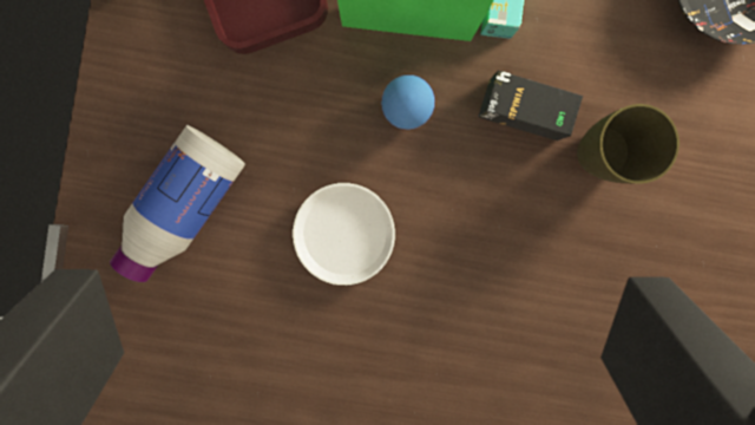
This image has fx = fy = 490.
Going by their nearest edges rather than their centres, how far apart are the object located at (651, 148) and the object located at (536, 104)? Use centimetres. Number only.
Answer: 1.0
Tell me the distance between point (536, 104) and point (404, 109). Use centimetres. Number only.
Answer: 9.9
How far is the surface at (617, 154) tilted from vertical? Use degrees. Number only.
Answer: 90
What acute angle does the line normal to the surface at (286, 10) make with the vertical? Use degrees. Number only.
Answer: 0
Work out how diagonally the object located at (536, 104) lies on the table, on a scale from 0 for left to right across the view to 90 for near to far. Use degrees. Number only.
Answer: 16
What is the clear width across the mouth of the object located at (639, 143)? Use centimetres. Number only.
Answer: 5.1
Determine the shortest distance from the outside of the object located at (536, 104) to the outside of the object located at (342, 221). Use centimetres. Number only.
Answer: 10.2
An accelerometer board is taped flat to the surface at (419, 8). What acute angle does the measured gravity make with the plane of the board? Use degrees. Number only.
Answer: 0
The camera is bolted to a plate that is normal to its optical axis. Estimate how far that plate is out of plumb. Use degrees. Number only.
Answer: 89
